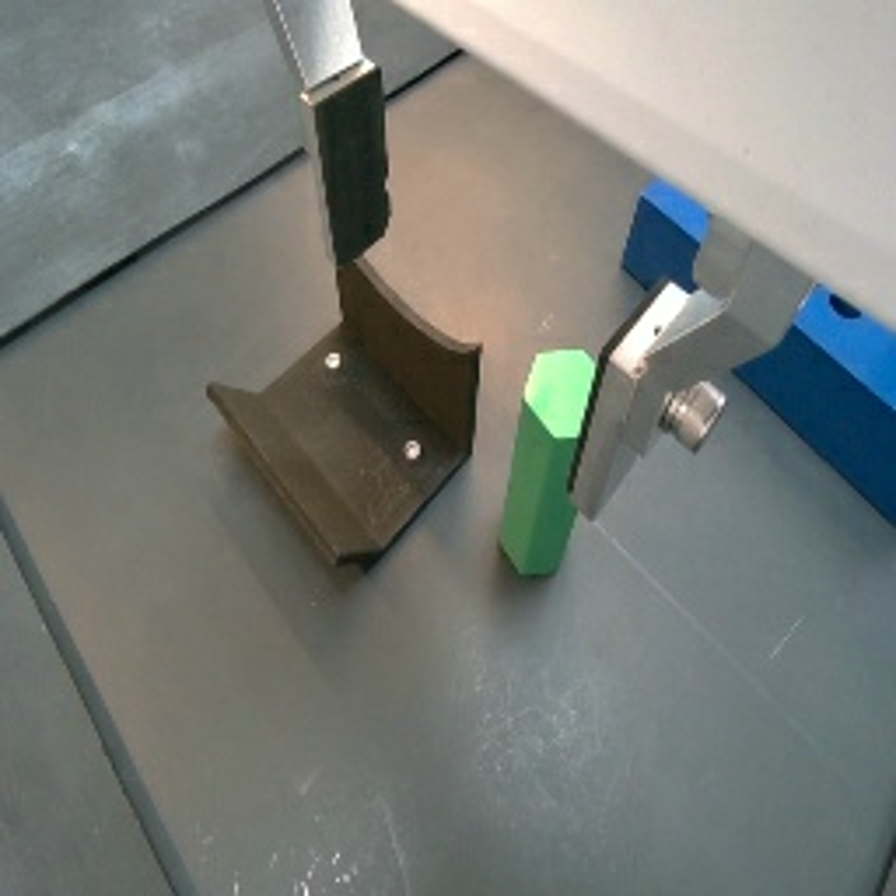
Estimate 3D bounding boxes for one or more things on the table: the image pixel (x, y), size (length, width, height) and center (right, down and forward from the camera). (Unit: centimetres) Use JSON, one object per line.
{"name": "green hexagonal prism", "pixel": [540, 516], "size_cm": [3.7, 3.2, 10.1], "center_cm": [4.6, 1.3, 27.5]}

